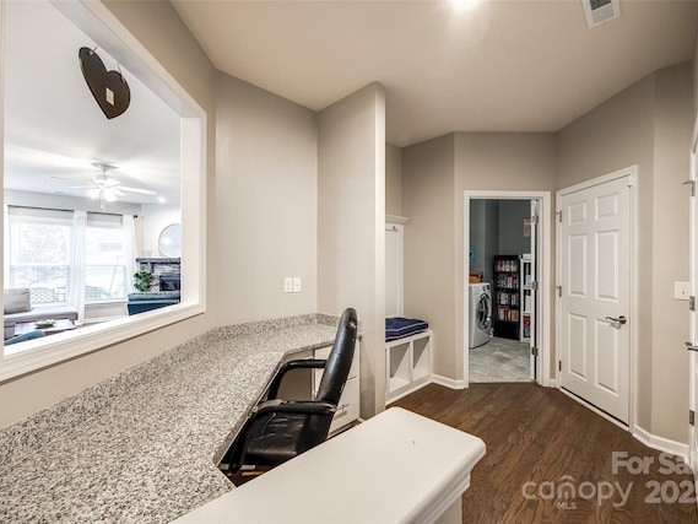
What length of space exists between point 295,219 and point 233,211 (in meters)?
0.54

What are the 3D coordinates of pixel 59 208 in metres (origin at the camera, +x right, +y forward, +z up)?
(-5.43, 5.74, 1.01)

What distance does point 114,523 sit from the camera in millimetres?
619

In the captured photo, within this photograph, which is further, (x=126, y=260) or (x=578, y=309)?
(x=126, y=260)

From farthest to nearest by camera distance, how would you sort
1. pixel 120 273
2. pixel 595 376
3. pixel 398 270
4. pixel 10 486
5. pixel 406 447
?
pixel 120 273
pixel 398 270
pixel 595 376
pixel 10 486
pixel 406 447

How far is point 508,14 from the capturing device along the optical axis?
5.62 ft

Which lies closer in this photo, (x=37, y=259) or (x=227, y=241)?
(x=227, y=241)

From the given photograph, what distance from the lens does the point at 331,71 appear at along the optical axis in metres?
2.23

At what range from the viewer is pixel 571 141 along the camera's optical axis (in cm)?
300

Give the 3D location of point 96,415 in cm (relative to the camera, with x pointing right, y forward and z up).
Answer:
(-86, 105, -52)

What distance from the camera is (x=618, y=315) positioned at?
2501mm

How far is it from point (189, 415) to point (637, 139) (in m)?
3.34

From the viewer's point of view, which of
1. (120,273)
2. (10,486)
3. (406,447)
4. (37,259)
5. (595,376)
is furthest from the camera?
(120,273)

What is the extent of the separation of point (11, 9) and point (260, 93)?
1339mm

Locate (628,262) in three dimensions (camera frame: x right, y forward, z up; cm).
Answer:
(216, 242, 0)

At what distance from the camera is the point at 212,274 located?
2.11 m

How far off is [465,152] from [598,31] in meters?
1.45

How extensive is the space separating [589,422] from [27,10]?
14.8ft

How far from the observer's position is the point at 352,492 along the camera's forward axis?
384mm

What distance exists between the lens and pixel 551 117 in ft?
9.50

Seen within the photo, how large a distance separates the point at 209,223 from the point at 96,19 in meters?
1.14

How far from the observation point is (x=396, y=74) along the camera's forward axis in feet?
7.45

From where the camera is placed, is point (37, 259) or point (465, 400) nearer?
point (465, 400)
